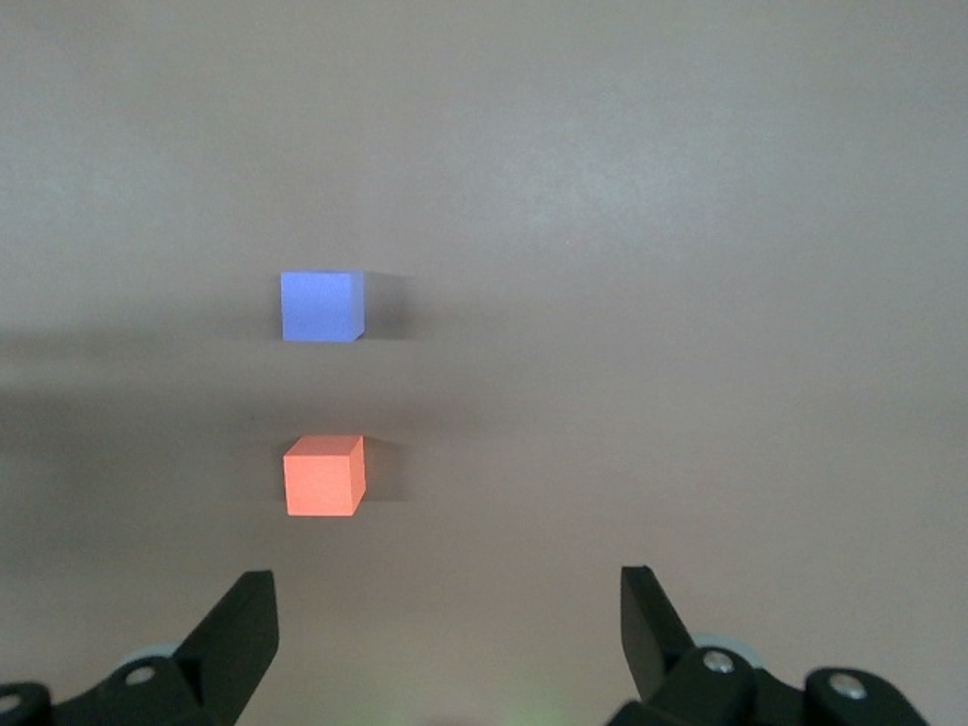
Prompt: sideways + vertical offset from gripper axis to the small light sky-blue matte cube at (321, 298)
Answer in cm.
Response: 12.9 centimetres left and 7.7 centimetres up.

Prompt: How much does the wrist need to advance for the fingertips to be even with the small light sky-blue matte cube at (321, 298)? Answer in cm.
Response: 35.1 centimetres forward.

